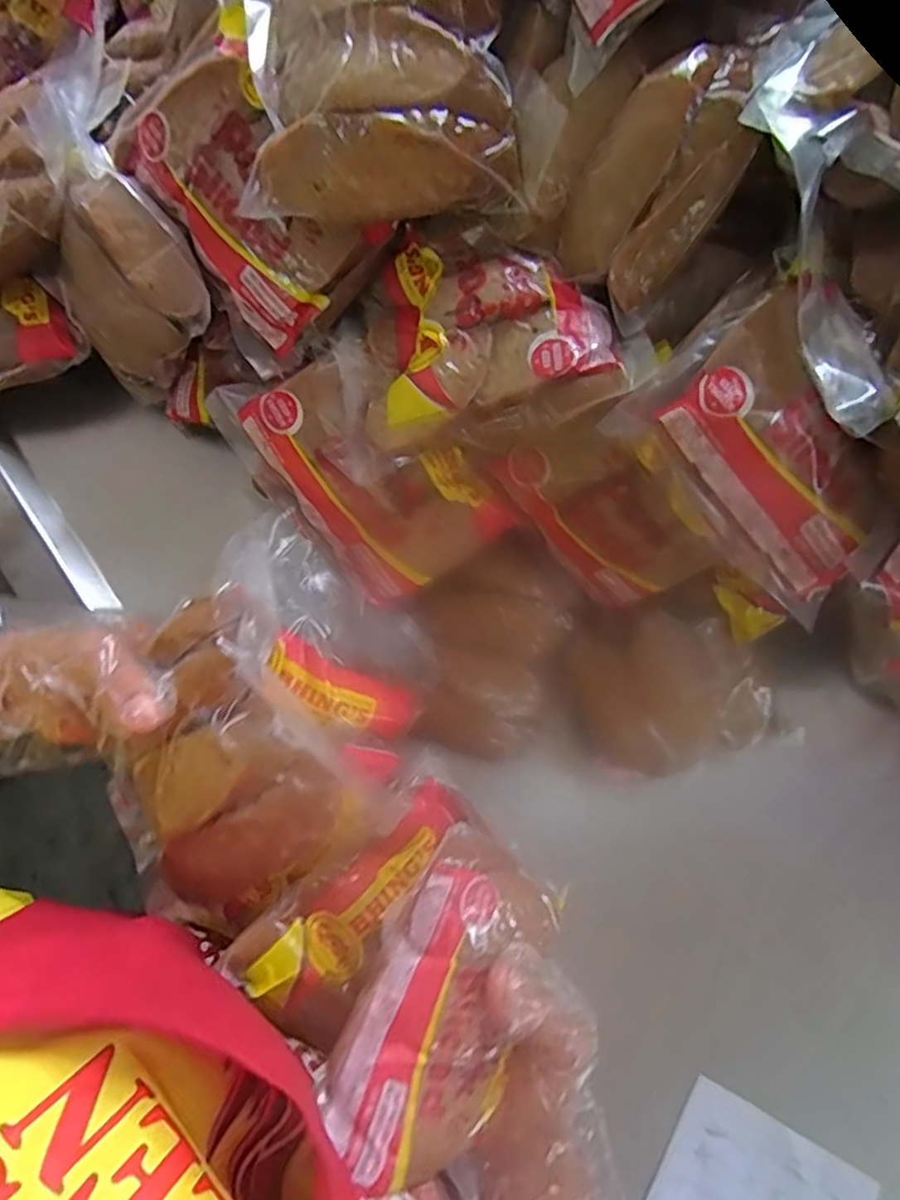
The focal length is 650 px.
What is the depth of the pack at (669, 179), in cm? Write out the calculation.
Endpoints: (746, 46), (588, 283)
Actual size ≈ 11.7 cm
Size in pixels = √((746 − 588)² + (283 − 46)²) = 285 px
Distance from the camera = focal length × actual size / size in pixels = 650 × 11.7 / 285 = 26.7 cm
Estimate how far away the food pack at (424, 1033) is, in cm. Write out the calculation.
Endpoints: (518, 863), (360, 1188)
Actual size ≈ 15.4 cm
Size in pixels = √((518 − 360)² + (1188 − 863)²) = 361 px
Distance from the camera = focal length × actual size / size in pixels = 650 × 15.4 / 361 = 27.7 cm
